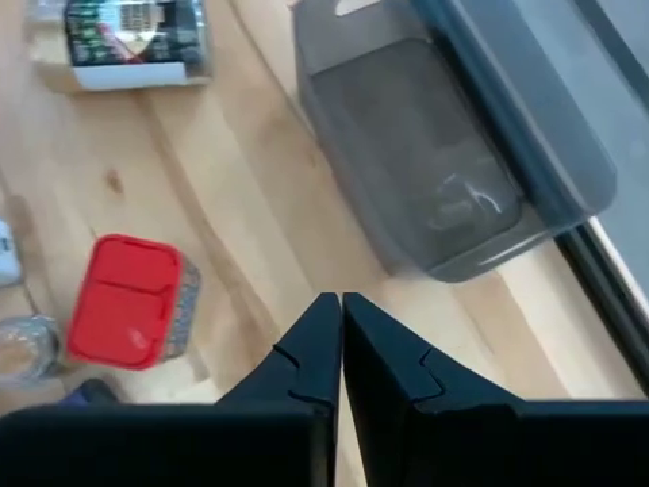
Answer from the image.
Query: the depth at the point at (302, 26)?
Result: 26.6 centimeters
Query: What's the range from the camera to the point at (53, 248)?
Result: 29.8 centimeters
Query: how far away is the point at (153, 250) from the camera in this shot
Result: 22.8 centimeters
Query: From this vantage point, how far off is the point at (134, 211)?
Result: 30.9 centimeters
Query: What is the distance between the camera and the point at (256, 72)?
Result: 34.1 centimeters
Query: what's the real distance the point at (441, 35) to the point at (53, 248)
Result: 33.1 centimeters
